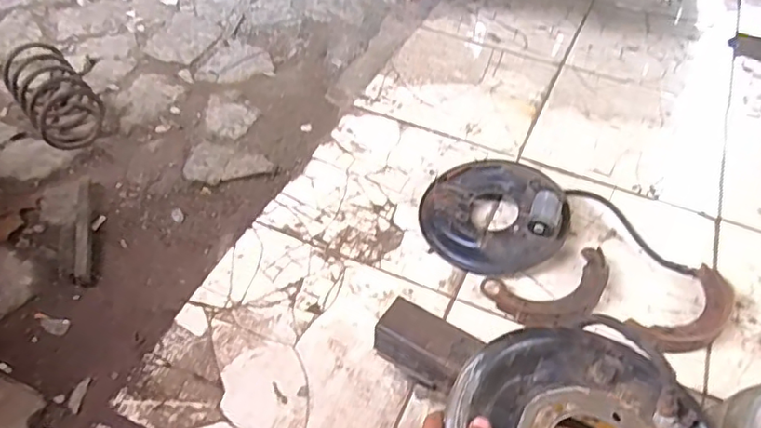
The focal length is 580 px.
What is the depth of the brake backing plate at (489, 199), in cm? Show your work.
Opposite edges: (418, 217), (570, 217)
Real span across the line of sight ~ 28.7 cm
Span in pixels = 570 - 418 = 152 px
Distance from the camera = focal length * real span / span in pixels = 580 * 28.7 / 152 = 109.5 cm
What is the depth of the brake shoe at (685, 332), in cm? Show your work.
Opposite edges: (651, 343), (731, 284)
Real span across the line of sight ~ 16.8 cm
Span in pixels = sqrt((731 - 651)**2 + (343 - 284)**2) = 99 px
Distance from the camera = focal length * real span / span in pixels = 580 * 16.8 / 99 = 98.4 cm
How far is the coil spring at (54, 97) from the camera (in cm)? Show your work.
Opposite edges: (53, 46), (53, 147)
Real span across the line of sight ~ 22.9 cm
Span in pixels = 147 - 46 = 101 px
Distance from the camera = focal length * real span / span in pixels = 580 * 22.9 / 101 = 131.5 cm
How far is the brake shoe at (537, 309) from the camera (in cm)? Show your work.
Opposite edges: (484, 295), (605, 258)
Real span across the line of sight ~ 21.9 cm
Span in pixels = sqrt((605 - 484)**2 + (295 - 258)**2) = 127 px
Distance from the camera = focal length * real span / span in pixels = 580 * 21.9 / 127 = 100.0 cm
